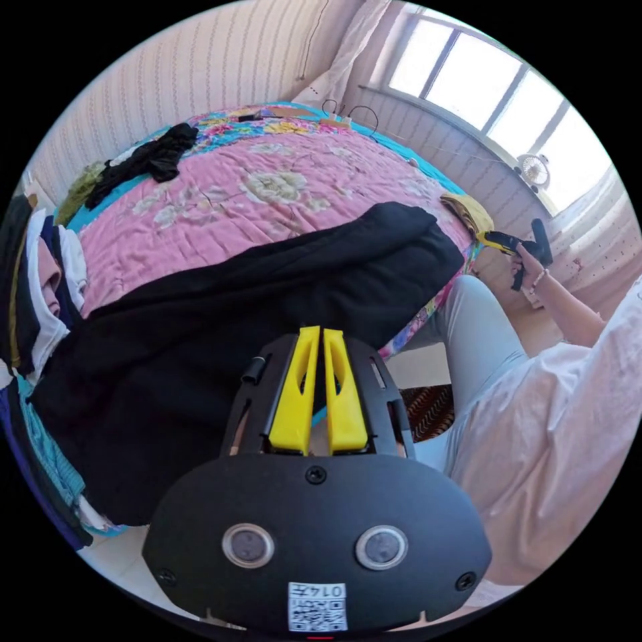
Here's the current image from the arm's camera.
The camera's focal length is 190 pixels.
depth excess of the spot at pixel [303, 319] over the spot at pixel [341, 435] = 24.6 centimeters
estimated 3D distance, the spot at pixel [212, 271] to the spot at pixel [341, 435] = 34.0 centimeters
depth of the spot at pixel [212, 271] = 29.5 centimeters
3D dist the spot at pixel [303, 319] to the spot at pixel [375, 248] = 23.2 centimeters
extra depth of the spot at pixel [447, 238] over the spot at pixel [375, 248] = 9.0 centimeters
